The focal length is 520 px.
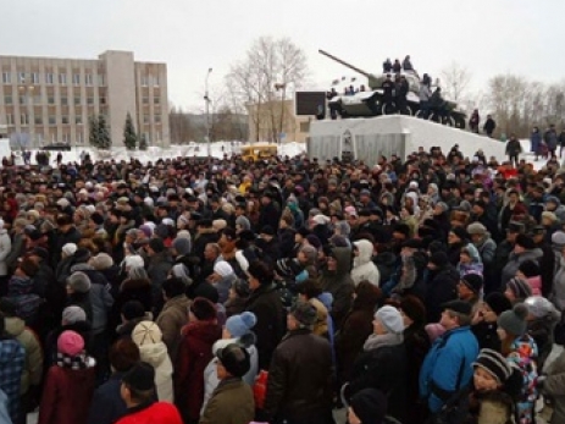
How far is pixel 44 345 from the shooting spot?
18.8ft

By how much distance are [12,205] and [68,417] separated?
9540 millimetres

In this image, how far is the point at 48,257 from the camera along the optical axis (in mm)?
8167

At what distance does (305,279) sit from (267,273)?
550 millimetres

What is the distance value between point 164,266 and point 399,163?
12.6 meters

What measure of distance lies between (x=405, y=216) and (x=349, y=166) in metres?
8.93

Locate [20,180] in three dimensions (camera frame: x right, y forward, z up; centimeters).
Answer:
(-919, 1829, 111)

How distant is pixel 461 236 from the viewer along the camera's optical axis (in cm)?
776

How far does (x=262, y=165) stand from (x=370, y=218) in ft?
48.2

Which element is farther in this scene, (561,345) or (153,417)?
(561,345)

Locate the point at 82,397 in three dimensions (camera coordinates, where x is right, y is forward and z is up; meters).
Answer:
(-1.76, 4.60, -1.63)

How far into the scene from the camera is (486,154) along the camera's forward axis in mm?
26603

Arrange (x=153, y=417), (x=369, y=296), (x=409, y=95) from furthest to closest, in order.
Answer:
1. (x=409, y=95)
2. (x=369, y=296)
3. (x=153, y=417)

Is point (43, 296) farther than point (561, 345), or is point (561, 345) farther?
point (561, 345)

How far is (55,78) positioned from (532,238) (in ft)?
276

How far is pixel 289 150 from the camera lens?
52.7 m

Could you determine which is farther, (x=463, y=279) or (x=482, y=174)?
(x=482, y=174)

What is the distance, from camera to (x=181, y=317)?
18.1ft

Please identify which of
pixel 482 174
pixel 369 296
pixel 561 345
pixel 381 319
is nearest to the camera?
pixel 381 319

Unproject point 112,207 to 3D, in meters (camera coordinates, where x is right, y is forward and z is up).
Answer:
(-3.65, 11.24, 0.10)

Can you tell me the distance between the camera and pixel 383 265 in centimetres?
740

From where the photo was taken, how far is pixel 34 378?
17.0ft

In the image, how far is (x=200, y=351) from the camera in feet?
15.9
